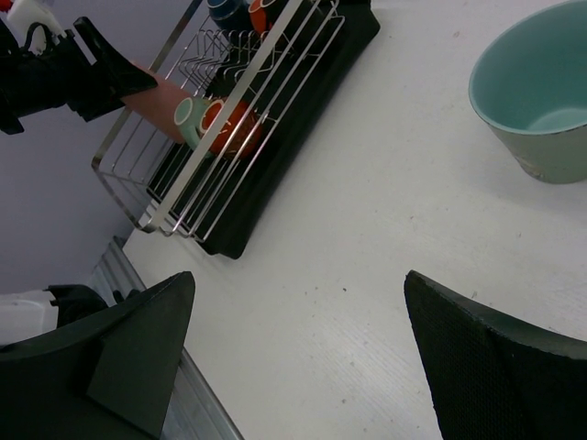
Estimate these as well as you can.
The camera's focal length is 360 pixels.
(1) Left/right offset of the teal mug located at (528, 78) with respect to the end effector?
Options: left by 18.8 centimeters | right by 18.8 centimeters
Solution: right by 18.8 centimeters
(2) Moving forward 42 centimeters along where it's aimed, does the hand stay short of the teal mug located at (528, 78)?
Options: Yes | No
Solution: No
